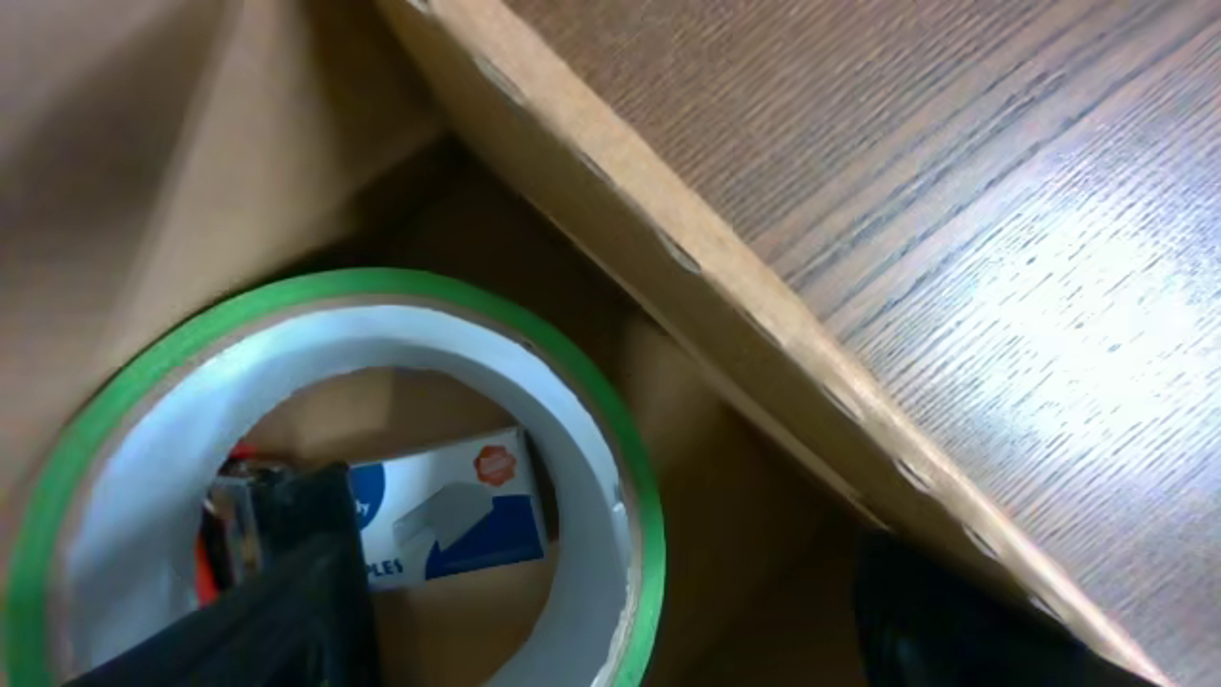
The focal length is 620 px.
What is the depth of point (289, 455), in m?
0.132
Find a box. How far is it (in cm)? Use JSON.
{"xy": [447, 499], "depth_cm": 12.8}
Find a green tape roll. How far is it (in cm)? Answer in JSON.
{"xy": [273, 302], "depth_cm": 9.5}
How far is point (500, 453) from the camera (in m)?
0.128
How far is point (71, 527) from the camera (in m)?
0.087
